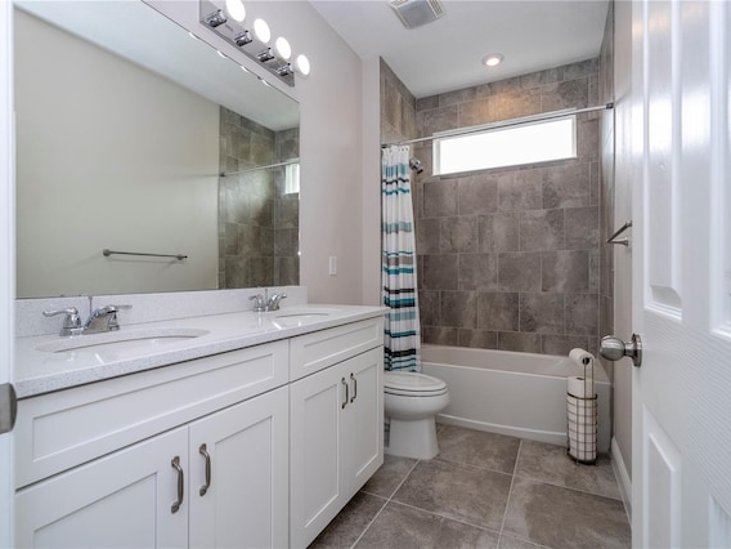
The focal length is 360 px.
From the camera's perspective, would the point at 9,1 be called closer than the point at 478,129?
Yes

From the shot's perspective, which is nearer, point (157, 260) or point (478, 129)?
point (157, 260)

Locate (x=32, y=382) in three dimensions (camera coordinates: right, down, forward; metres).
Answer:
(-0.56, 0.18, 0.60)

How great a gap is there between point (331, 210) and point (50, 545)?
1937 millimetres

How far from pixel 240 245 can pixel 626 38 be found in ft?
6.89

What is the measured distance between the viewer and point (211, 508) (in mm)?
915

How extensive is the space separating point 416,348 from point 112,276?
6.16ft

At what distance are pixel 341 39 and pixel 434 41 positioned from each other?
640mm

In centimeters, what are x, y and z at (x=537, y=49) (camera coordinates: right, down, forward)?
(124, -163, 262)

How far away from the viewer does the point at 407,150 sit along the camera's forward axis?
2.57 metres

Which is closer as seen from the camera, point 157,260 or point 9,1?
point 9,1

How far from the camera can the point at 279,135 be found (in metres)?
1.91

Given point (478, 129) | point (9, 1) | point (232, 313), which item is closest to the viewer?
point (9, 1)

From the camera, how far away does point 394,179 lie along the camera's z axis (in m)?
2.58

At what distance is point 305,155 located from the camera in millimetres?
2077

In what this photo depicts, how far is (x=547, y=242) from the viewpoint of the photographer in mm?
2919

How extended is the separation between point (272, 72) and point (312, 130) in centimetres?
37

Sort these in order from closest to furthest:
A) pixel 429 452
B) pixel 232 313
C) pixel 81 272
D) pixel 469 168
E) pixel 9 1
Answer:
pixel 9 1 < pixel 81 272 < pixel 232 313 < pixel 429 452 < pixel 469 168

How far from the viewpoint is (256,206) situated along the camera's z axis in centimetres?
181

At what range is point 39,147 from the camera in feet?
3.48

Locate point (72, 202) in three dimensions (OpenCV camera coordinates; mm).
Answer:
(-937, -229, 1128)

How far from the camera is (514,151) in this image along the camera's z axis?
309cm

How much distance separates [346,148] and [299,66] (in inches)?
24.1
